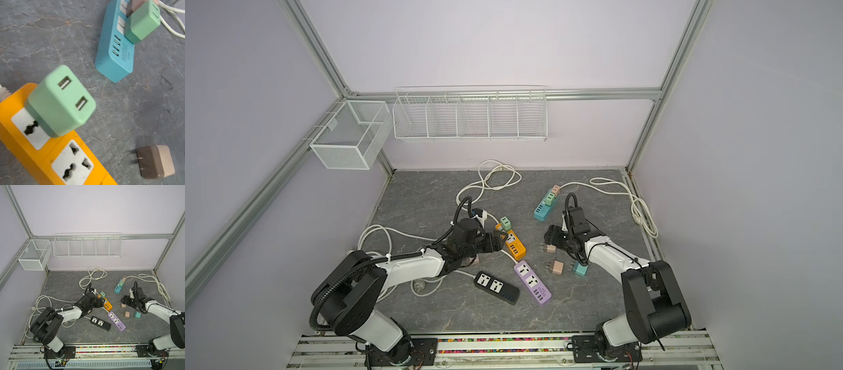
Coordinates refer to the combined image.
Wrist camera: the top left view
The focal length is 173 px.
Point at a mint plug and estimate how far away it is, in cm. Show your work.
Position in the image: (143, 21)
Opposite edges: (133, 12), (151, 32)
Apparent size = sqrt((151 - 133)^2 + (32 - 12)^2) = 27 px
Physical size ≈ 4.1 cm
Depth = focal length * physical size / apparent size = 173 * 4.1 / 27 = 26.3 cm
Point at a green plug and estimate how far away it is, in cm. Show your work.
Position in the image: (59, 103)
Opposite edges: (41, 81), (78, 127)
Apparent size = sqrt((78 - 41)^2 + (127 - 81)^2) = 59 px
Physical size ≈ 3.9 cm
Depth = focal length * physical size / apparent size = 173 * 3.9 / 59 = 11.4 cm
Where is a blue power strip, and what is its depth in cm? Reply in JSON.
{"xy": [112, 50], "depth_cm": 24.6}
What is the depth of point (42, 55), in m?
0.216
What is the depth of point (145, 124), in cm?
28.7
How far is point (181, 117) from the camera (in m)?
0.362
